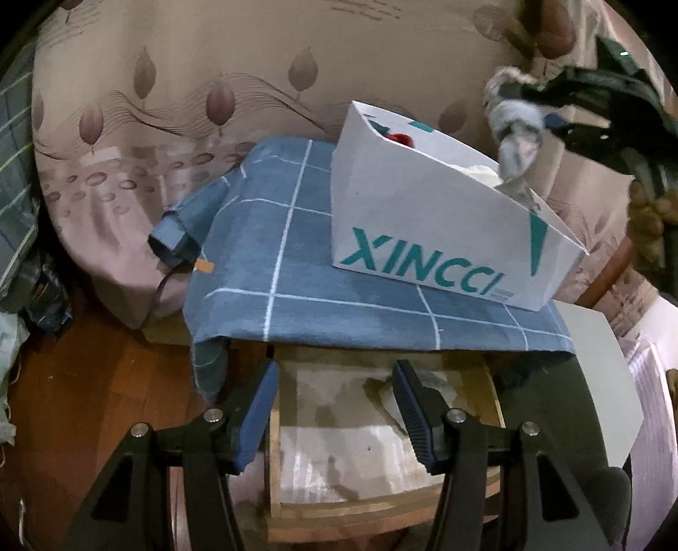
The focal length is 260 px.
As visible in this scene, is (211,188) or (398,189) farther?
(211,188)

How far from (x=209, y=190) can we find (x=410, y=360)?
1.569 ft

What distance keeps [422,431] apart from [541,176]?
0.474 m

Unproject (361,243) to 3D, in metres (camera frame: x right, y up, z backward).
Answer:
(0.018, 0.025, -0.208)

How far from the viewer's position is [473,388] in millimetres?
406

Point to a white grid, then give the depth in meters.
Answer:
[270, 263], 0.204 meters

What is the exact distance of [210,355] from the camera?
0.204 m

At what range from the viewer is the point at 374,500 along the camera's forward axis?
0.823 feet

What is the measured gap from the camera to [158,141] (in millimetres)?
332

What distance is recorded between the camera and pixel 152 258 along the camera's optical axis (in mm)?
435

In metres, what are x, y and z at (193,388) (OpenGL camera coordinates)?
(-0.346, -0.264, -0.515)

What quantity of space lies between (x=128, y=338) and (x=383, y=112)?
2.551 feet

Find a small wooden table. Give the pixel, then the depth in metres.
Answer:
[485, 391], 0.379 metres

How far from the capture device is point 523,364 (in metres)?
0.360

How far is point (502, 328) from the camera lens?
22.5 cm

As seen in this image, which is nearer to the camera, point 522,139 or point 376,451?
point 522,139

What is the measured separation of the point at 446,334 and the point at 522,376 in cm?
32.1

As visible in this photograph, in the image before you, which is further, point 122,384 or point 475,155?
point 122,384

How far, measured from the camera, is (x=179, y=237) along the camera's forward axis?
39.3cm
